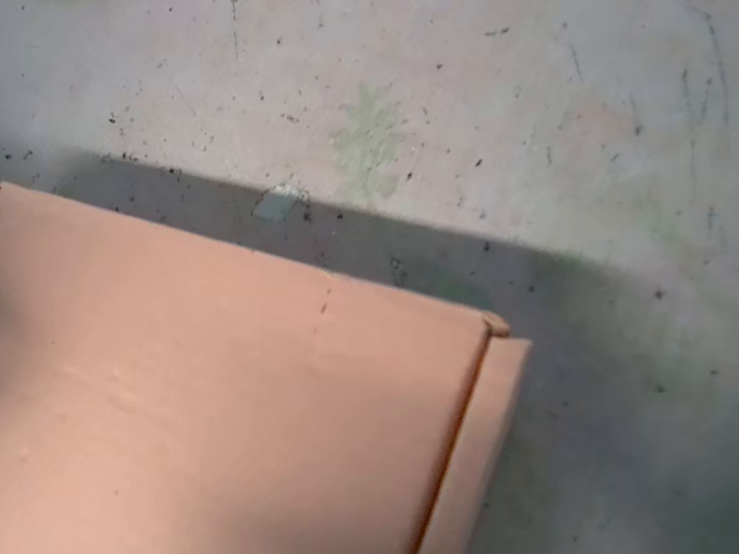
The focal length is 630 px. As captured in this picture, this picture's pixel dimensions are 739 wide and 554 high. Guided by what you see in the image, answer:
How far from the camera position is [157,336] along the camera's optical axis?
139 mm

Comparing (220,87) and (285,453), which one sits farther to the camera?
(220,87)

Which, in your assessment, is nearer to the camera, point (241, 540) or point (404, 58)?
point (241, 540)

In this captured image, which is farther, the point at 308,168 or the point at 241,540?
the point at 308,168

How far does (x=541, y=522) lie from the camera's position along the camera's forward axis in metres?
0.146

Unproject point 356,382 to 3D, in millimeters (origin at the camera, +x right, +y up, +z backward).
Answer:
(-3, -20, -123)

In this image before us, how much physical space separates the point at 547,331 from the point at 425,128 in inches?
2.41

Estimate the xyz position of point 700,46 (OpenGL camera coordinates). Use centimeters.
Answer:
(7.3, 4.8, -17.0)

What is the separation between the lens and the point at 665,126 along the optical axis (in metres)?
0.166

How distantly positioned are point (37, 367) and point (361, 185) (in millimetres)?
99

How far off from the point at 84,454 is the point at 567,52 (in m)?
0.151

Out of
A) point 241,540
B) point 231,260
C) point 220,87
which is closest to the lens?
point 241,540

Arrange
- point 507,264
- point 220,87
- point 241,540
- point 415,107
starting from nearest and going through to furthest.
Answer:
point 241,540, point 507,264, point 415,107, point 220,87

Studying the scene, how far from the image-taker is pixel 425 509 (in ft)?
0.370

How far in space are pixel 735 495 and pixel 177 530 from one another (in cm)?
11.2

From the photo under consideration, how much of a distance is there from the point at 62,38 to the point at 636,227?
210 mm

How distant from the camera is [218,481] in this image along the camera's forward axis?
0.407ft

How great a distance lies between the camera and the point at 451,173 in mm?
177

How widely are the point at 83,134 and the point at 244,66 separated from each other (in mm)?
66

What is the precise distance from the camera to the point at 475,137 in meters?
0.178

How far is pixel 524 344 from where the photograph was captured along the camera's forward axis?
118 millimetres

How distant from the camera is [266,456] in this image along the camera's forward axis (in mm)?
123

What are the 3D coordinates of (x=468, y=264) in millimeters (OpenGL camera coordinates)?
(23, 2, -168)
